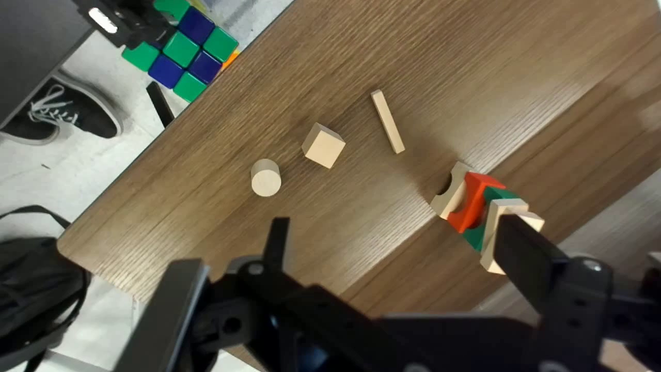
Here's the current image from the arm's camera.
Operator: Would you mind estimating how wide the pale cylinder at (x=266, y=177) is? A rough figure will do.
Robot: The pale cylinder at (x=266, y=177) has a width of 3 cm.
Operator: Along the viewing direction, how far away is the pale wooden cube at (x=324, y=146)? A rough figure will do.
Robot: The range from the camera to the pale wooden cube at (x=324, y=146) is 37 cm.
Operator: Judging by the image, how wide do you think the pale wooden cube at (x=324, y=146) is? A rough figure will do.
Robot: From the image, the width of the pale wooden cube at (x=324, y=146) is estimated at 4 cm.
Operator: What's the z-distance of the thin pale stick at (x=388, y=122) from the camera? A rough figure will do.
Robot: The thin pale stick at (x=388, y=122) is at a depth of 39 cm.
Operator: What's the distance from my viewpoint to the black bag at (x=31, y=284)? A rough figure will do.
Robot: In camera coordinates, the black bag at (x=31, y=284) has a depth of 96 cm.
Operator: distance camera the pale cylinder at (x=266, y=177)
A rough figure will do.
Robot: Measured from the camera, the pale cylinder at (x=266, y=177) is 37 cm away.
